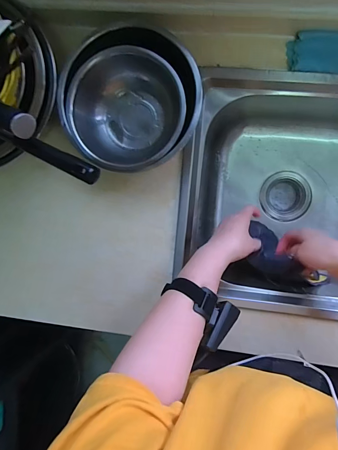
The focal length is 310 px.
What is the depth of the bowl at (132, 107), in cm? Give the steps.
Endpoints: (125, 45), (125, 170)
True size ≈ 20.3 cm
Size in pixels = 170 − 45 = 125 px
Depth = focal length × true size / size in pixels = 310 × 20.3 / 125 = 50.3 cm
